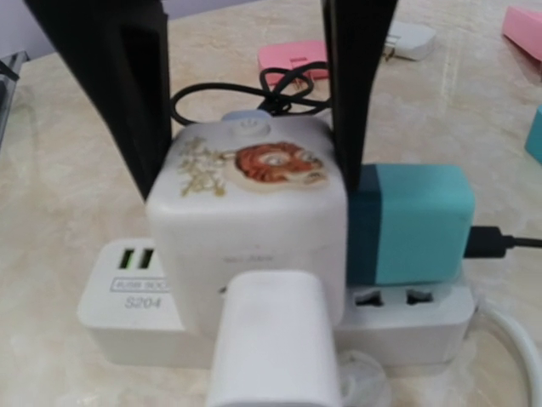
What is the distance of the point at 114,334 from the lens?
163 mm

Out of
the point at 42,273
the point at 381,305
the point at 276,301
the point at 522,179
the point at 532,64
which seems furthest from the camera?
the point at 532,64

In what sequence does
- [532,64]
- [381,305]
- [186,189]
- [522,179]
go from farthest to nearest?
1. [532,64]
2. [522,179]
3. [381,305]
4. [186,189]

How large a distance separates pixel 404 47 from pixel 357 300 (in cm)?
29.3

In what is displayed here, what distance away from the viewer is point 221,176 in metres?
0.122

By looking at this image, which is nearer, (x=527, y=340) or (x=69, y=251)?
(x=527, y=340)

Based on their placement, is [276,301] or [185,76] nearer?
[276,301]

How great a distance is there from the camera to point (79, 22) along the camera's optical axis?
0.099 meters

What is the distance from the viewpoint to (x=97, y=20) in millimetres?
100

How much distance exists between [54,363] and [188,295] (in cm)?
10.2

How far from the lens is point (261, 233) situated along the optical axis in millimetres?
114

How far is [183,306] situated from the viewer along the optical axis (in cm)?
13.4

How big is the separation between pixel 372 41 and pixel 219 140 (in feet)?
0.194

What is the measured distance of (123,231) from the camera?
0.801 ft

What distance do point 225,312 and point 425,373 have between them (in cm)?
10.8

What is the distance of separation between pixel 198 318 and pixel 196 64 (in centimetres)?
33.3

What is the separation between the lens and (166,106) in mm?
149

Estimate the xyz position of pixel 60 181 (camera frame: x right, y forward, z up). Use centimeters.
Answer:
(-14.8, 28.7, 1.5)

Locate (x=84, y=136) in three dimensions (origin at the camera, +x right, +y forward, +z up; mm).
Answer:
(-150, 331, 54)

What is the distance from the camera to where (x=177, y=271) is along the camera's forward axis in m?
0.124

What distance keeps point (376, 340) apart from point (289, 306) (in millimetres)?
73

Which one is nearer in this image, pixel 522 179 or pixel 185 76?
pixel 522 179

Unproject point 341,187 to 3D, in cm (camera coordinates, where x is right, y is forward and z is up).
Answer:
(1.9, 11.5, 0.4)
